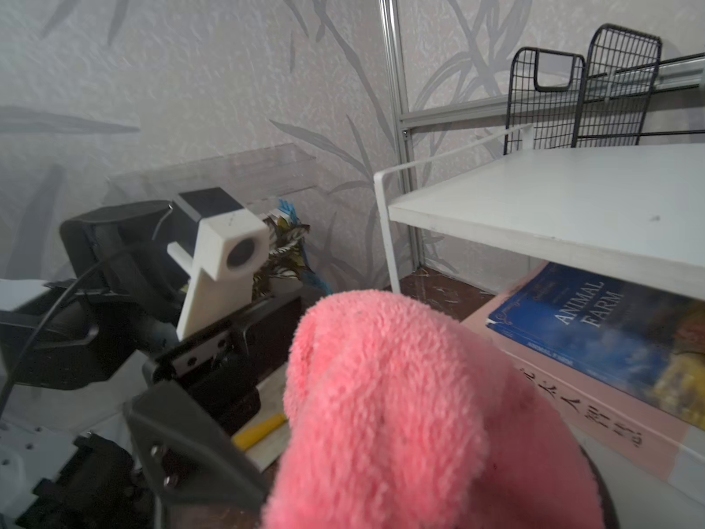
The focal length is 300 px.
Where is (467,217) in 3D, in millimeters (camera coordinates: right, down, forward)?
(72, -27, 181)

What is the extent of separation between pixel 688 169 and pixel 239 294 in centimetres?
29.8

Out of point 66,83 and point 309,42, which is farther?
point 309,42

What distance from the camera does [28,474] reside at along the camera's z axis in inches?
12.06

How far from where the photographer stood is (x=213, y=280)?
0.19 meters

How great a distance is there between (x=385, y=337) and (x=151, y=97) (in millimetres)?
684

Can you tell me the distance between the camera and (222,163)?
636 millimetres

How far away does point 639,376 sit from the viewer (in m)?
0.19

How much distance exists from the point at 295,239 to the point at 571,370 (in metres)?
0.43

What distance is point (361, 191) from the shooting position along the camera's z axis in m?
0.81

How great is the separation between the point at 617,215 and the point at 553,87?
1.170 feet

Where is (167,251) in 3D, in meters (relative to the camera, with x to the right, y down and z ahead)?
(-0.127, -0.008, 0.213)

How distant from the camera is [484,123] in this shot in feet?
2.00

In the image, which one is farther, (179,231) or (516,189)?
(516,189)

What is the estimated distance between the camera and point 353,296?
87 mm

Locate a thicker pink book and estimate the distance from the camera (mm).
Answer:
[587, 407], 217 mm

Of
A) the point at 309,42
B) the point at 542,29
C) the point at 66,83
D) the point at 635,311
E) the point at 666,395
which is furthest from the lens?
the point at 309,42

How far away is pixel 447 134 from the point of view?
697 mm
